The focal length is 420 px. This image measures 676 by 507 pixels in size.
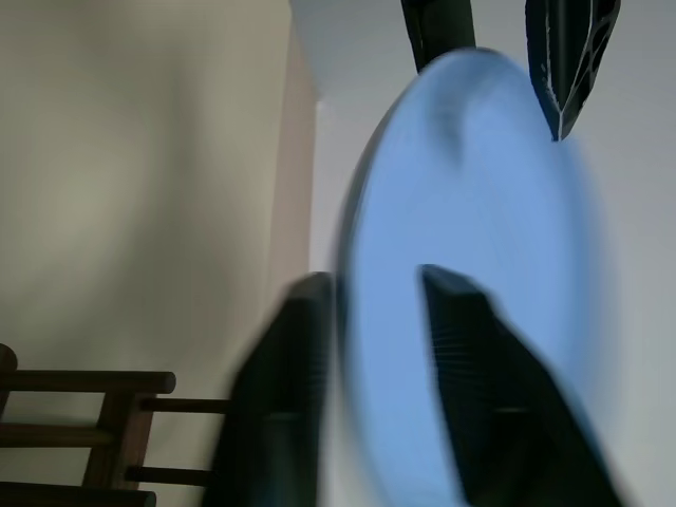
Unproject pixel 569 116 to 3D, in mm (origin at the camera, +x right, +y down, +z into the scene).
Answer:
(87, -50, 152)

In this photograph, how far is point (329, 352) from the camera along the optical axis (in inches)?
3.17

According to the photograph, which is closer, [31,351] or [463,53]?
[463,53]

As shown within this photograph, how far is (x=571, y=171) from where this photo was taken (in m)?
0.199

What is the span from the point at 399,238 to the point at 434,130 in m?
0.039

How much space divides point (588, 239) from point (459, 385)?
7.14 inches

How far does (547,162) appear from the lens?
188 millimetres

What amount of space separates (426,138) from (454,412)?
9.3 centimetres

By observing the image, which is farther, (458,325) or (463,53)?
(463,53)

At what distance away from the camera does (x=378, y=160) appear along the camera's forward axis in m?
0.101

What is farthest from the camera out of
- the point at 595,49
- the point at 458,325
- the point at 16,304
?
the point at 16,304

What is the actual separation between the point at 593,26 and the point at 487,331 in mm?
110

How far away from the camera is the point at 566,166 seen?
196 mm

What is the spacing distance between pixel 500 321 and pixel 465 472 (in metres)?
0.027

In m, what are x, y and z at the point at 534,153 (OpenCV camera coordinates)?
(0.088, -0.044, 0.181)

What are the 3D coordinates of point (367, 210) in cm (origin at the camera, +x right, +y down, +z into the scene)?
(0.8, -1.0, 9.8)

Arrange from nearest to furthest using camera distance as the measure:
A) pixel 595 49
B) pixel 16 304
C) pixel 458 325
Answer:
pixel 458 325 < pixel 595 49 < pixel 16 304

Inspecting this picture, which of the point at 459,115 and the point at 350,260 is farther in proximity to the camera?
the point at 459,115

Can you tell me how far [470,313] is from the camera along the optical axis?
7.8 centimetres

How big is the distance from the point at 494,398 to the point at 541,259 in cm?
15.1

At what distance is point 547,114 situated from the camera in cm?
15.6

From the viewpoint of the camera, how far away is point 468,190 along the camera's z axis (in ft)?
0.524

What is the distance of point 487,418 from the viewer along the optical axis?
0.067 m
